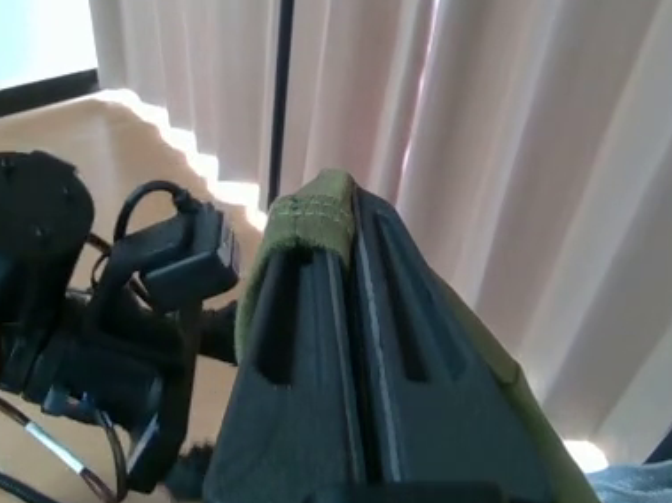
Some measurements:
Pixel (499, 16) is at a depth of 0.756 m.
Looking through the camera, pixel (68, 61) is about 1.796 m away.
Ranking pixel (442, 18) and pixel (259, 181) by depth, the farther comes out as pixel (259, 181).
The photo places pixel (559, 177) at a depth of 0.784 m.
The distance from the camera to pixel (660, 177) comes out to 0.722 m.
